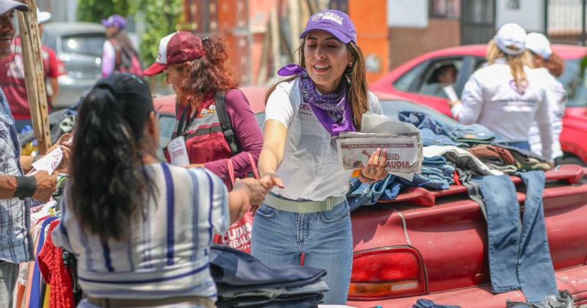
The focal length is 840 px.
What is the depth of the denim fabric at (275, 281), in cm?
280.9
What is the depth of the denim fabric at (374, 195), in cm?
425.0
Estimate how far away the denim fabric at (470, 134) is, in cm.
535.2
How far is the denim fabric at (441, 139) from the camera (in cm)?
517.2
